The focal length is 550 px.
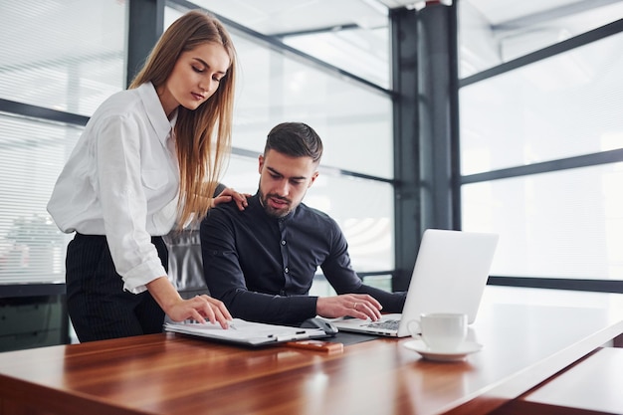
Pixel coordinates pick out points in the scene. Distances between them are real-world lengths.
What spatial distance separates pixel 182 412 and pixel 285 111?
3.15 meters

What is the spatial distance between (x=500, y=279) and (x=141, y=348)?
3.45 metres

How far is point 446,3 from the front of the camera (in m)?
4.45

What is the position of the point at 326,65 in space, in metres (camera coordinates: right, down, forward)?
(0.11, -1.04, 4.04)

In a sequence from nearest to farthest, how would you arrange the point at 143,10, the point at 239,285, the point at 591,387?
1. the point at 591,387
2. the point at 239,285
3. the point at 143,10

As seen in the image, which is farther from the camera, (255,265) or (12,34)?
(12,34)

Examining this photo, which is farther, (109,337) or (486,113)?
(486,113)

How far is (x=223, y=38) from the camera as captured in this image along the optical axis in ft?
5.16

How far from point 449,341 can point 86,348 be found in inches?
26.5

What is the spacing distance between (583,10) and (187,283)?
10.7 feet

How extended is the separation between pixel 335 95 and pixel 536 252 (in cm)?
184

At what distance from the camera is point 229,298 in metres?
1.57

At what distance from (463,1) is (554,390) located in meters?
3.94

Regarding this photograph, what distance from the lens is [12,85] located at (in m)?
2.23

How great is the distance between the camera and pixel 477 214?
4.27 meters

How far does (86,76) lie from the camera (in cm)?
249

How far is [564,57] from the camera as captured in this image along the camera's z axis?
3.68 meters

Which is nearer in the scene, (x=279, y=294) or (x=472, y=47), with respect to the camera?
(x=279, y=294)

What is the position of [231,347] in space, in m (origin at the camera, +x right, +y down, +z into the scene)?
(-0.16, 0.28, 1.08)

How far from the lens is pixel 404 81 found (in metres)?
4.71

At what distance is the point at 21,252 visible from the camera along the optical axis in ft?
7.34

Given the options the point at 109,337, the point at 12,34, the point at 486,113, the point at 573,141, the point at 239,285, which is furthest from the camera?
the point at 486,113

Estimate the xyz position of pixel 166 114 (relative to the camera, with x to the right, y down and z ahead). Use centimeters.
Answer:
(-41, -26, 154)
